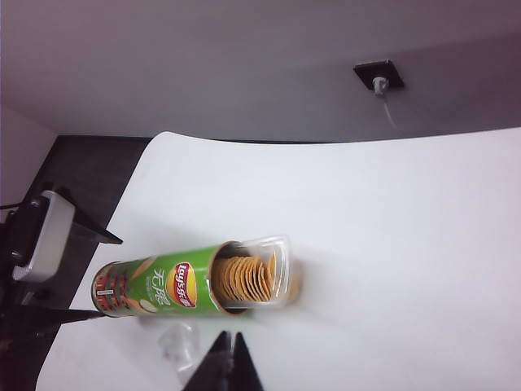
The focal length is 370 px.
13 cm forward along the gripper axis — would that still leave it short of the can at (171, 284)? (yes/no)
yes
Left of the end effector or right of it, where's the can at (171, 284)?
left
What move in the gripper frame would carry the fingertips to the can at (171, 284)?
8.3 cm to the left, 17.2 cm down and 18.8 cm forward
